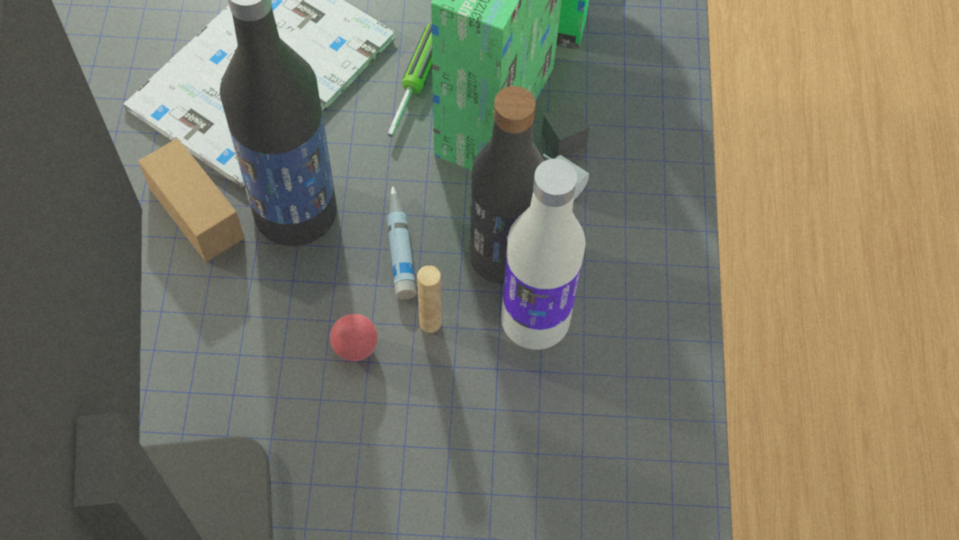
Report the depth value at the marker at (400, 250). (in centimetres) 108.1cm
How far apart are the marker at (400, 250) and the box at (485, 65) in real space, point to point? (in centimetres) 18.6cm
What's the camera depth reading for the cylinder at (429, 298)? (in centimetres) 100.5cm
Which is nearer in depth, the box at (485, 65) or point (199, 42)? the box at (485, 65)
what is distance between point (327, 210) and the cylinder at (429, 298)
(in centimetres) 14.4cm
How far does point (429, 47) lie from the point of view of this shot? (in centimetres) 118.3cm
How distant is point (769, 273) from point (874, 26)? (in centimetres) 54.8cm
